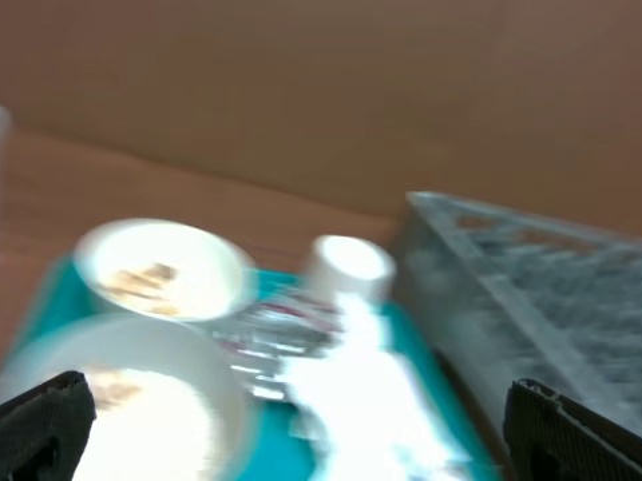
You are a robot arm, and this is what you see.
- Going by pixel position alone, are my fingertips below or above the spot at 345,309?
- Below
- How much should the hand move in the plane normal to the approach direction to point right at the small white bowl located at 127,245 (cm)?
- Left 13.9 cm, down 8.5 cm
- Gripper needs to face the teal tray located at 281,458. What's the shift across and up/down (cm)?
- Left 1.0 cm, down 16.8 cm
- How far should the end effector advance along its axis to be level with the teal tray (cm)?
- 11.2 cm
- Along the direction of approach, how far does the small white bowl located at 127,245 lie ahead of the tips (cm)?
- 24.4 cm
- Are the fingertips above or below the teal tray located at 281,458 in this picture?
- Above
